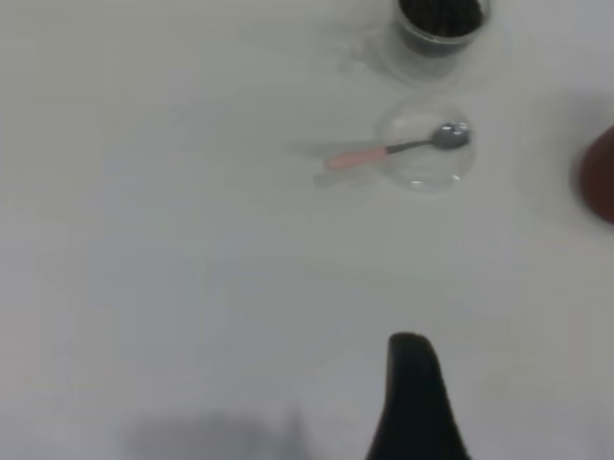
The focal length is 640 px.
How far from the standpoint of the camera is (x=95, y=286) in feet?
1.70

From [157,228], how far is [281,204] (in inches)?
4.14

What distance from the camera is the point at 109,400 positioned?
494mm

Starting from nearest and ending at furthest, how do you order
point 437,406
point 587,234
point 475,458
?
point 437,406, point 475,458, point 587,234

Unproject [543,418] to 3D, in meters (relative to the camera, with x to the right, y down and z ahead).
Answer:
(0.187, 0.149, 0.512)

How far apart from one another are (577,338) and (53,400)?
0.42m

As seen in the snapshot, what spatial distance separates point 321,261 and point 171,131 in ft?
0.57

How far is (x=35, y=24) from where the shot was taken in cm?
58.4

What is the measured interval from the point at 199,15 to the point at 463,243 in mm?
317

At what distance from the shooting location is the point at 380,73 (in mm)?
592

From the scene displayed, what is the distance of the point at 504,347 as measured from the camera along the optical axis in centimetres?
52.6

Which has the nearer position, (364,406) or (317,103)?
(364,406)

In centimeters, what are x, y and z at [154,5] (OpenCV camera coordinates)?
(-14.0, -20.6, 59.8)

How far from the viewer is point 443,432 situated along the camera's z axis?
0.09 meters

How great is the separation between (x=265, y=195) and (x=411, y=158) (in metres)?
0.13

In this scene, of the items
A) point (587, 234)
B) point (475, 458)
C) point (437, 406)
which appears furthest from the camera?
point (587, 234)

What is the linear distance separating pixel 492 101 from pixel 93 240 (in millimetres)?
371

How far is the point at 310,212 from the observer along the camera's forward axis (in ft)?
1.80

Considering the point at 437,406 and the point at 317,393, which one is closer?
the point at 437,406

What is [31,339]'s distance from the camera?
0.50m

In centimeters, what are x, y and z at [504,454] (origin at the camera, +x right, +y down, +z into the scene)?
(15.3, 17.4, 50.3)

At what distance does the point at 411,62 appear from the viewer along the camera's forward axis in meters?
0.59
